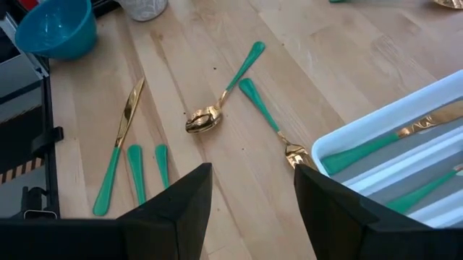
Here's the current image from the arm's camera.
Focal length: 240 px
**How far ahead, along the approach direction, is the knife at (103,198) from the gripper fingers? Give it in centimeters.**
18.2 centimeters

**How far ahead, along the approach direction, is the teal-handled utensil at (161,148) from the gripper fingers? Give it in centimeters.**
22.3 centimeters

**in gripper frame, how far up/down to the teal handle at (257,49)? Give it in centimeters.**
up by 4.6 centimeters

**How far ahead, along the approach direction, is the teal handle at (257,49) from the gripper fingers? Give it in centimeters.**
32.7 centimeters

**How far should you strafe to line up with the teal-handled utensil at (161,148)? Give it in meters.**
left by 0.115 meters

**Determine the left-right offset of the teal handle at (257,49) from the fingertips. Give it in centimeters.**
right by 3.4 centimeters

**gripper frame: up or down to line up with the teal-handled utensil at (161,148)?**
down

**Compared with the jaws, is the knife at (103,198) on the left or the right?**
left

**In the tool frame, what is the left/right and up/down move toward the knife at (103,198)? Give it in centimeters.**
left by 19.4 centimeters and down by 15.2 centimeters

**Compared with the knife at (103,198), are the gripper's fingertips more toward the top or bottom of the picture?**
top

